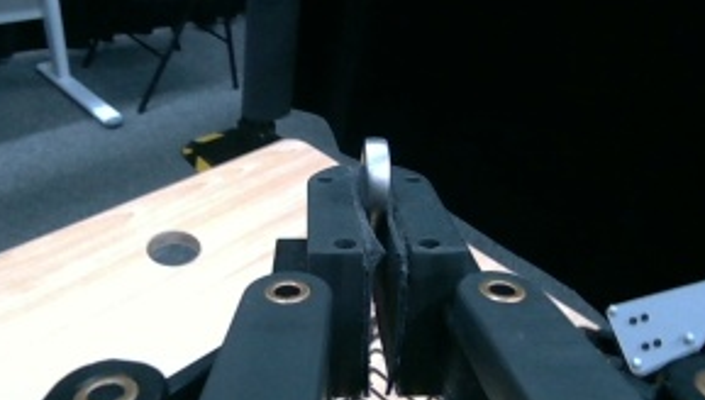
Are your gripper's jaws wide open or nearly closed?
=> Nearly closed
Pick the nearer of the spot at (376, 169) and point (6, 245).
=> spot at (376, 169)
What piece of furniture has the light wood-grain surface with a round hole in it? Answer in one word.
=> Table
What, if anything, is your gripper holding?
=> A shiny, rounded silver object
How far would I have to move to get from the spot at (376, 169) to point (603, 228) in a straight line, in inches? No need to be exact. Digits only.
=> 45
